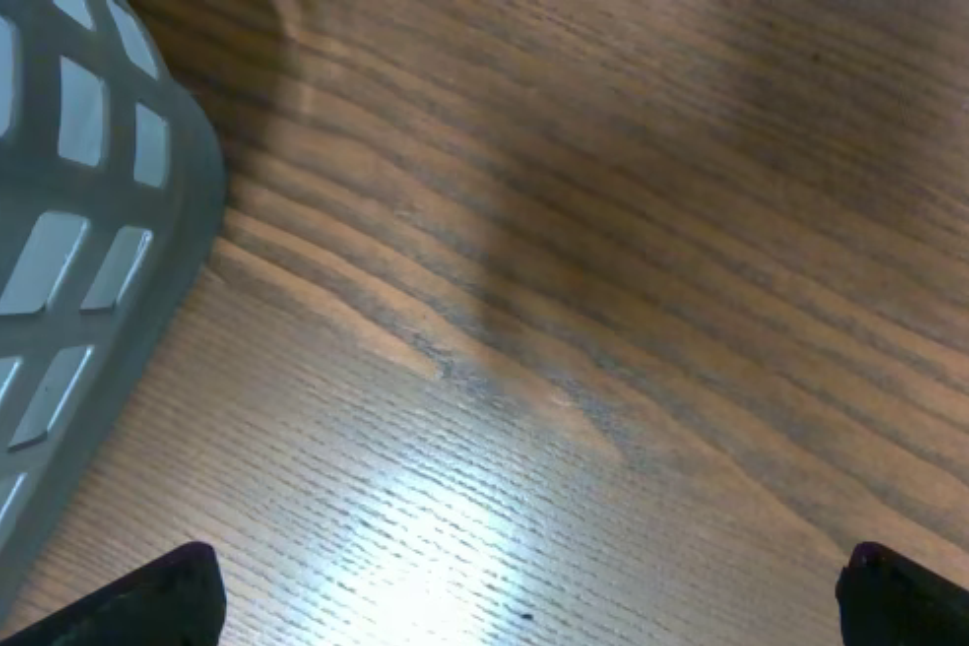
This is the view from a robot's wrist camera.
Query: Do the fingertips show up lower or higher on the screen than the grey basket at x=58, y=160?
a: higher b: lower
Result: b: lower
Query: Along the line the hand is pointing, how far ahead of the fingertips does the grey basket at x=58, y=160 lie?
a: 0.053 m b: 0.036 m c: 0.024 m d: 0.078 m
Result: a: 0.053 m
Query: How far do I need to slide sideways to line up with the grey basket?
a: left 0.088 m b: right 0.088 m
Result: a: left 0.088 m
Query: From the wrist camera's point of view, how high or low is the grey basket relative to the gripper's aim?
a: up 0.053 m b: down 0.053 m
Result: a: up 0.053 m
